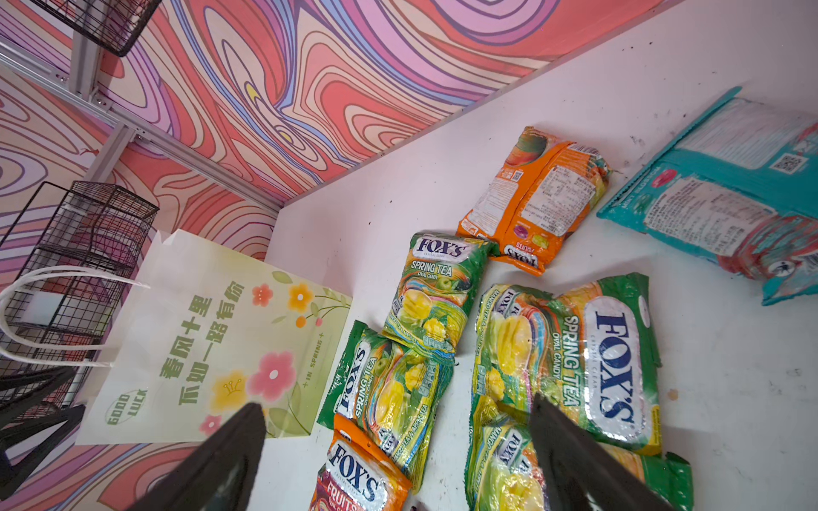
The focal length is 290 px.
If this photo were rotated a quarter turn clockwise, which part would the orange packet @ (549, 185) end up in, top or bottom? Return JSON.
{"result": "bottom"}
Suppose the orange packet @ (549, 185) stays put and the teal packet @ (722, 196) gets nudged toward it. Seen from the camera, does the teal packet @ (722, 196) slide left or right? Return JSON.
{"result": "left"}
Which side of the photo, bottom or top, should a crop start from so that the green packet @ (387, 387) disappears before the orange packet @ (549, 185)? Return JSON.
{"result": "bottom"}
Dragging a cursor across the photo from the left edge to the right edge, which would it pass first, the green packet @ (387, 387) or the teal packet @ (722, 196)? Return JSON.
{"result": "the green packet"}
